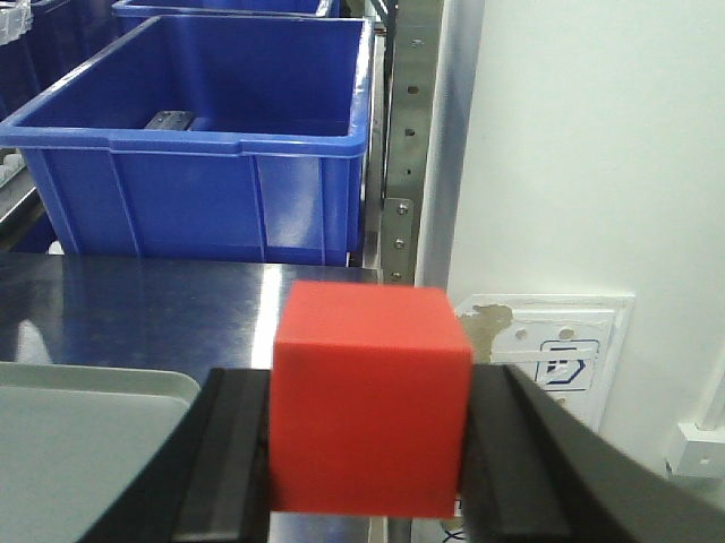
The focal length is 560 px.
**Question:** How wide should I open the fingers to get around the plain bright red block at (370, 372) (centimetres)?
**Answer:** 3.2 centimetres

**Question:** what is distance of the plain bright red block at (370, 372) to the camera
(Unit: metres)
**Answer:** 0.093 metres

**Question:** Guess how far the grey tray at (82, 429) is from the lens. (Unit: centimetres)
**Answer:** 37.4 centimetres

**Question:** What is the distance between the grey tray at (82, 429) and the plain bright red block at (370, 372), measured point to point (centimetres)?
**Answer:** 35.1 centimetres

